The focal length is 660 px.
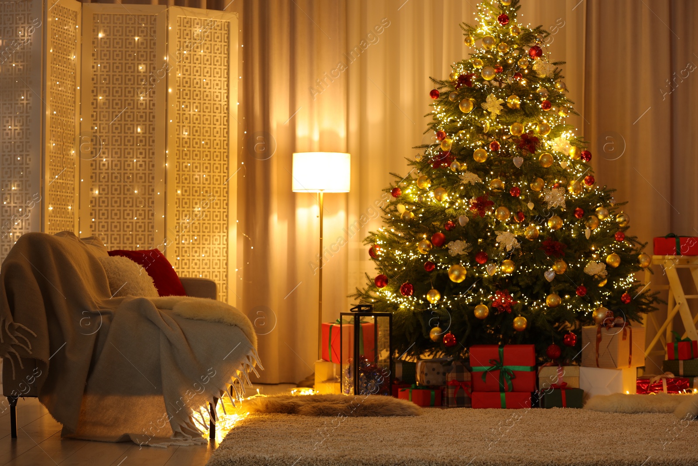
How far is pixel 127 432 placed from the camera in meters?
2.82

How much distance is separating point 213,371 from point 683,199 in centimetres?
369

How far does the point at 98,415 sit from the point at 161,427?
0.27 m

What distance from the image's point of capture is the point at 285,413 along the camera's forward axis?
3.21m

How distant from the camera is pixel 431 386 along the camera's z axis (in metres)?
3.64

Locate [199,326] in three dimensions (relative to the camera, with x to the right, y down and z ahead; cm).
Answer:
(-64, 40, 284)

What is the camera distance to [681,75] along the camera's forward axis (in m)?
4.80

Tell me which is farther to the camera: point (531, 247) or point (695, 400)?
point (531, 247)

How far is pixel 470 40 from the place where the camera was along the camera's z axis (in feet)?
13.1

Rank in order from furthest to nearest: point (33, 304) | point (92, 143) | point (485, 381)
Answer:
point (92, 143) > point (485, 381) > point (33, 304)

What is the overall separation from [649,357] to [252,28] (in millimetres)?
3635

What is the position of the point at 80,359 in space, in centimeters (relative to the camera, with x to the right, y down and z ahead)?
(-112, 53, 277)

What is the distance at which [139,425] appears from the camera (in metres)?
2.83

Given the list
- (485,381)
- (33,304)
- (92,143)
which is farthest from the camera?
(92,143)

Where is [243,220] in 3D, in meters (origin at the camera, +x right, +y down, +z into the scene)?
(-0.76, -0.09, 4.75)

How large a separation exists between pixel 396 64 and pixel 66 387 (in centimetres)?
327

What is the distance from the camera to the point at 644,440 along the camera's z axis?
266cm

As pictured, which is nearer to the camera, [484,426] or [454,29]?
[484,426]

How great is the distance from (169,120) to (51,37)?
844 mm

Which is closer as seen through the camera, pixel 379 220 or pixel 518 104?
pixel 518 104

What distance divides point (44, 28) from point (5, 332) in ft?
7.19

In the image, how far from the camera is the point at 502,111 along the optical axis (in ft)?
12.6

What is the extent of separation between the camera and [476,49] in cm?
410
